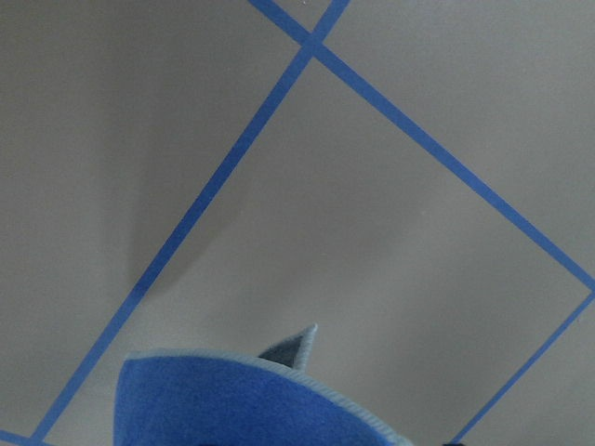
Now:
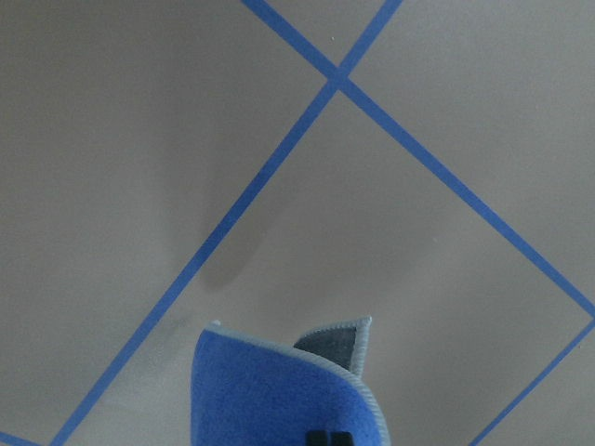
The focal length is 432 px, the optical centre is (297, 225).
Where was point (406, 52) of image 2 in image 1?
[383, 14]
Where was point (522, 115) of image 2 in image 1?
[509, 79]
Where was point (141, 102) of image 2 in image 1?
[103, 76]
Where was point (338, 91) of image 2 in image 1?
[313, 58]
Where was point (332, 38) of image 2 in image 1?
[303, 1]
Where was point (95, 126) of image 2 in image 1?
[56, 103]
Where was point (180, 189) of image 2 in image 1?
[151, 167]
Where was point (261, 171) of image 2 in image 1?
[236, 146]
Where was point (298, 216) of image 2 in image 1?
[278, 192]
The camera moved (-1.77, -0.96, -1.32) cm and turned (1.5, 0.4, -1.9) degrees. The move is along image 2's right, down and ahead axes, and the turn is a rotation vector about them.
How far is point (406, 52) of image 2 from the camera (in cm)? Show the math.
Same point in image 1: (383, 14)
Lens distortion: small
Corrected for the turn = (383, 14) rotated by (-1.5, -0.4, 1.9) degrees = (386, 31)
Shift in y = 31 - 52 = -21 px
Pixels from centre = 31 - 225 = -194 px
Depth = (focal length * move down - pixels from centre * move ahead) / shift = (432 * (-0.96) - (-194) * (-1.32)) / (-21) = (-414.72 - 256.08) / (-21) = -670.8 / (-21) = 31.9 cm
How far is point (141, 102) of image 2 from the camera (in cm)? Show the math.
Same point in image 1: (103, 76)
Lens distortion: small
Corrected for the turn = (103, 76) rotated by (-1.5, -0.4, 1.9) degrees = (106, 82)
Shift in x = 106 - 141 = -35 px
Pixels from centre = 106 - 297 = -191 px
Depth = (focal length * move right - pixels from centre * move ahead) / shift = (432 * (-1.77) - (-191) * (-1.32)) / (-35) = (-764.64 - 252.12) / (-35) = -1016.76 / (-35) = 29.1 cm
